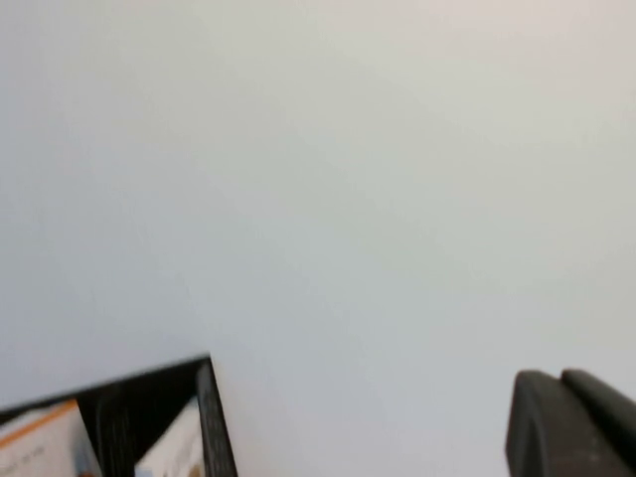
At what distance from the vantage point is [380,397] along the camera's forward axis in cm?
60.2

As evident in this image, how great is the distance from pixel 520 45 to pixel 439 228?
19.1 cm

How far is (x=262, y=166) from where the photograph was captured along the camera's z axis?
1.905 feet

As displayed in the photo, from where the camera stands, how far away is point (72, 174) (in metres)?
0.58

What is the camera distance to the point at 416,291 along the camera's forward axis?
1.939 feet

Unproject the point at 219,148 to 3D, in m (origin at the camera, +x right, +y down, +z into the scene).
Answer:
(-0.091, -0.103, 0.580)

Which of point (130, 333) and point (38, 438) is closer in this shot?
point (38, 438)

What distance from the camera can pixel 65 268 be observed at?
23.19 inches

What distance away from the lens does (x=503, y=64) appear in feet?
1.90

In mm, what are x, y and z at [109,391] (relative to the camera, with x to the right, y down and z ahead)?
(-196, 132, 582)

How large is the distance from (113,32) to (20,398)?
1.206 ft

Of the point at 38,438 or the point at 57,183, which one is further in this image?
the point at 57,183

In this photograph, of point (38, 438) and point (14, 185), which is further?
point (14, 185)

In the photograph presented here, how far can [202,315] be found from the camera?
1.941ft

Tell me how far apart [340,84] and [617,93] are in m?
0.27

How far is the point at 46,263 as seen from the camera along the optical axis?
58.9 centimetres

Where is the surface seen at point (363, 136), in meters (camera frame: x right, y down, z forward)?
(0.049, -0.115, 0.580)

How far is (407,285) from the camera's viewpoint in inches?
23.24

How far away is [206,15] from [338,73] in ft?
0.45

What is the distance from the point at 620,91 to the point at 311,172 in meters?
0.31

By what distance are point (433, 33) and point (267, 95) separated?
17.0cm
